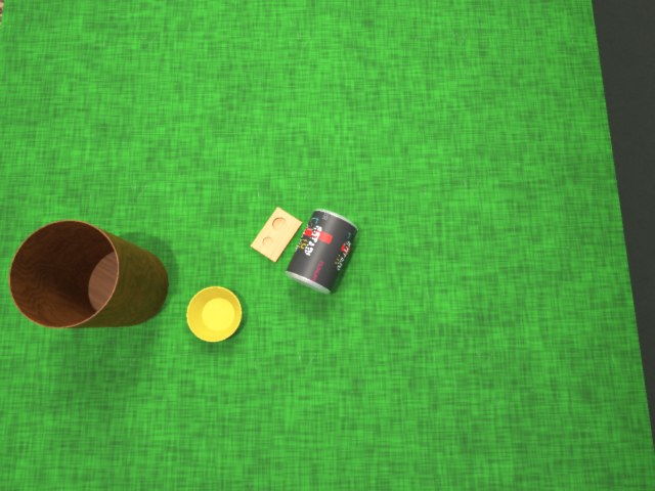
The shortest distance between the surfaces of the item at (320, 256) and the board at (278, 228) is 0.020 meters.
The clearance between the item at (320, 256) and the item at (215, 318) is 0.081 meters.
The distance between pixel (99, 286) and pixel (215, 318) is 0.189 meters.
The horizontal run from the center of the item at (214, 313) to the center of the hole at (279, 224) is 0.169 meters.
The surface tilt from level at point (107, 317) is 89 deg.
